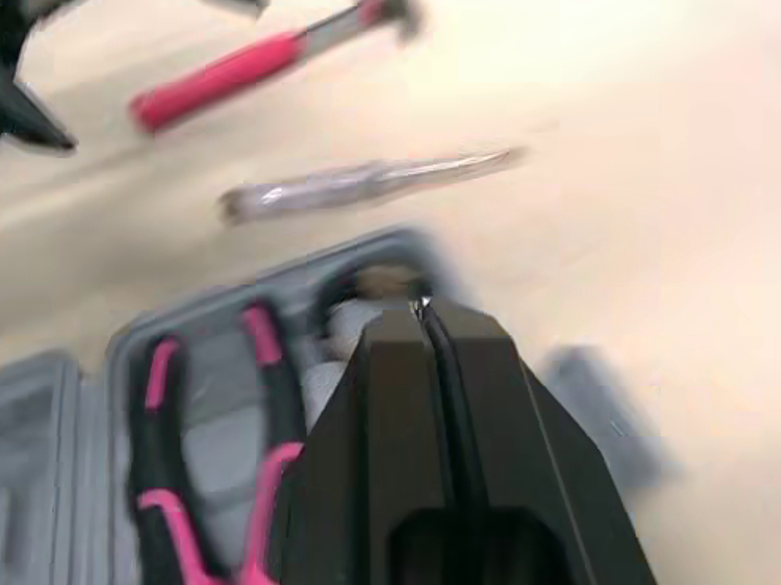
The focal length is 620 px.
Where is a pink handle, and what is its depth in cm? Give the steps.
Pixel: (267, 57)
Opposite edges: (137, 119), (302, 37)
Apparent span = √((302 - 137)² + (119 - 37)²) = 184 px
True span ≈ 11.0 cm
Depth = focal length · true span / apparent span = 620 · 11.0 / 184 = 37.1 cm
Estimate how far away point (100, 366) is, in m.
0.24
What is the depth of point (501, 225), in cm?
24.6
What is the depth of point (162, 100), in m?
0.35
